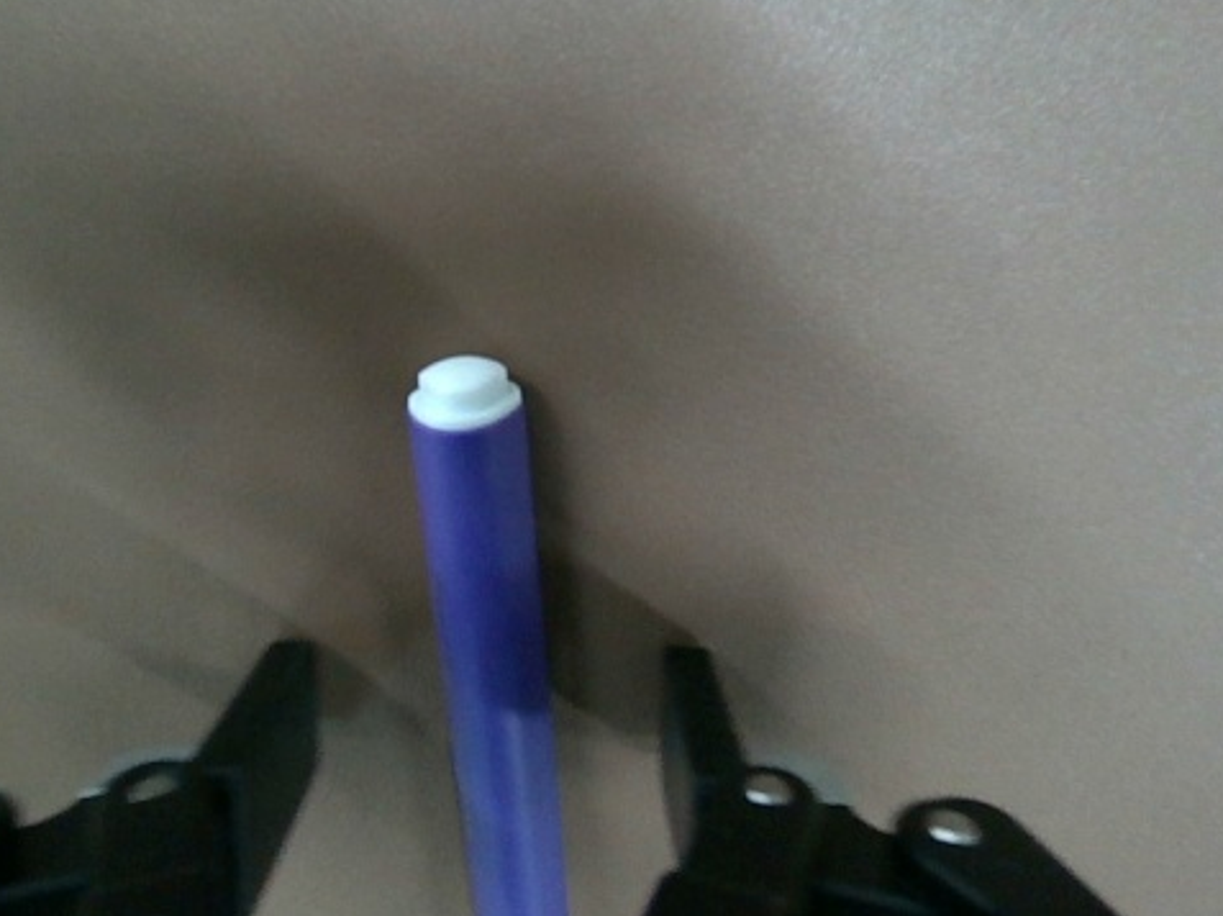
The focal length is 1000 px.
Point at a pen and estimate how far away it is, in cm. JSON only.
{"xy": [475, 542], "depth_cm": 12.5}
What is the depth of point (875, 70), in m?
0.117
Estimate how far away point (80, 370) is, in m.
0.131
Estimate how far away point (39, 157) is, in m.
0.122
